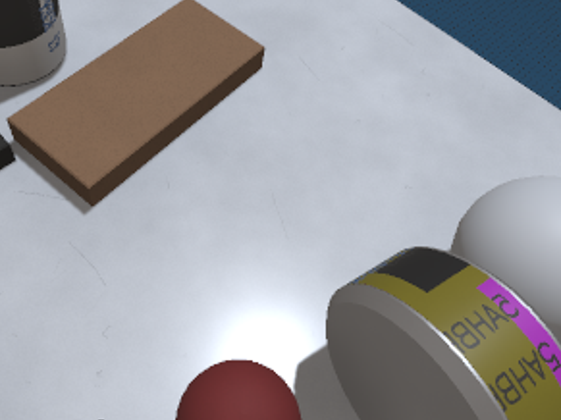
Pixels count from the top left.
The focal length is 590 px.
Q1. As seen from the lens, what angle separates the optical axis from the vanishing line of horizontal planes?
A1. 58 degrees

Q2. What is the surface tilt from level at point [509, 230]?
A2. 48 degrees

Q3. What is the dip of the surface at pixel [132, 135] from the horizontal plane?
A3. 1 degree

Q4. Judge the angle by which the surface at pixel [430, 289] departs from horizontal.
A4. 31 degrees

